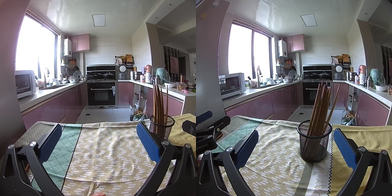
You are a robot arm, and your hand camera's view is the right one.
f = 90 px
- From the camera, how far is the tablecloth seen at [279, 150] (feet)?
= 0.9
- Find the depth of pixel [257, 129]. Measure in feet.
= 1.3
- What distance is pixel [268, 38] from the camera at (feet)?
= 7.2
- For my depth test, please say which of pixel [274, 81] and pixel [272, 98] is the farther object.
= pixel [274, 81]
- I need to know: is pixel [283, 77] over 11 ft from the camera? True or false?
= False.
